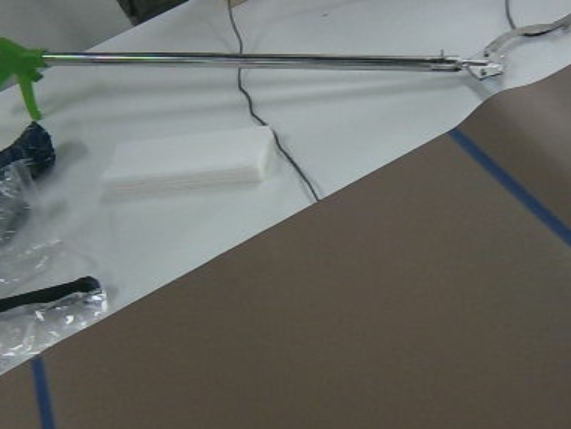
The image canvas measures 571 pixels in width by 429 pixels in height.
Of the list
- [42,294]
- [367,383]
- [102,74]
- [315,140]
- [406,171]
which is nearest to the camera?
[367,383]

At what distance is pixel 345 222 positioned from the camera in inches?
22.23

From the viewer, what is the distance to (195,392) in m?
0.501

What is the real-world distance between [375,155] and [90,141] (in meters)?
0.411

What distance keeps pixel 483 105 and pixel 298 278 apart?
0.734 ft

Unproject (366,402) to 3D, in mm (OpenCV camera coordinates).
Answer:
(53, 123, 448)

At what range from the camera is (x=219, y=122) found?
0.904 m

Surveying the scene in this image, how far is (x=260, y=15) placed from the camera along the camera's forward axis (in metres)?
1.063

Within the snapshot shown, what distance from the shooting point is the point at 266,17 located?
41.53 inches

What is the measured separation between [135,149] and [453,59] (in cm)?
40.4

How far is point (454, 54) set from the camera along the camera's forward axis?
33.29 inches

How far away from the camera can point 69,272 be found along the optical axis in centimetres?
79.8

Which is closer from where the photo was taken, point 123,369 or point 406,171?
point 123,369

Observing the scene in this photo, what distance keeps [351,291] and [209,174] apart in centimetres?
34.9

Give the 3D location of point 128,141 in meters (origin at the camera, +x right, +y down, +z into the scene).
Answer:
(-0.202, -0.094, 0.934)

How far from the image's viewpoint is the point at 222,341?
0.524 m

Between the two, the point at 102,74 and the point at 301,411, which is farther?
the point at 102,74

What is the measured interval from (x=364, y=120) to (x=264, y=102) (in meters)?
0.154

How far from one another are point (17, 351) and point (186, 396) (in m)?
0.303

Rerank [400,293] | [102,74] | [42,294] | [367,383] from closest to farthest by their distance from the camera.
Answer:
[367,383]
[400,293]
[42,294]
[102,74]

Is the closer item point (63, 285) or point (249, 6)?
point (63, 285)

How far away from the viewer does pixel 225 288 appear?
560mm

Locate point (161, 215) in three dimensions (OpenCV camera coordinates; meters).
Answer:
(-0.141, 0.001, 0.816)
